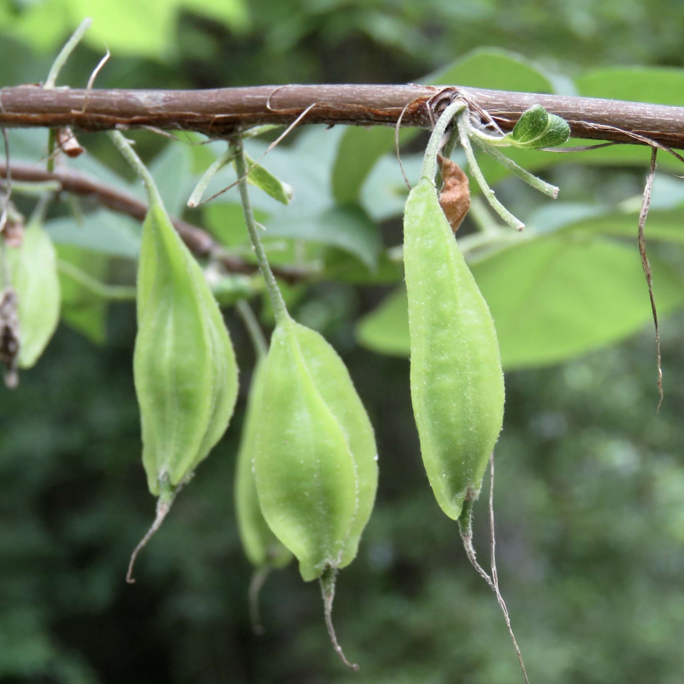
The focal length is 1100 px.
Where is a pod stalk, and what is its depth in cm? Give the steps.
Location: (328, 611)
Edges: (325, 569), (347, 666)
Size in the image = √((347 - 325)² + (666 - 569)²) = 99 px
Actual size ≈ 1.1 cm
Distance = focal length · actual size / size in the image = 1100 · 1.1 / 99 = 12.2 cm
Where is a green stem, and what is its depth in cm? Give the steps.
Location: (257, 238)
Edges: (232, 141), (281, 322)
Size in the image = √((281 - 232)² + (322 - 141)²) = 188 px
Actual size ≈ 2.2 cm
Distance = focal length · actual size / size in the image = 1100 · 2.2 / 188 = 12.9 cm
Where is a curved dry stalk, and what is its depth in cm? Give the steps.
Location: (647, 268)
Edges: (651, 149), (657, 411)
Size in the image = √((657 - 651)² + (411 - 149)²) = 262 px
Actual size ≈ 2.8 cm
Distance = focal length · actual size / size in the image = 1100 · 2.8 / 262 = 11.8 cm
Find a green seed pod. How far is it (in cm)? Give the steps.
Location: (174, 357)
Edges: (116, 131), (130, 579)
Size in the image = √((130 - 116)² + (579 - 131)²) = 448 px
Actual size ≈ 5.4 cm
Distance = focal length · actual size / size in the image = 1100 · 5.4 / 448 = 13.3 cm
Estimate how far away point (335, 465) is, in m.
0.126
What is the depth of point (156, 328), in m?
0.133
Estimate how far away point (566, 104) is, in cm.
12.3
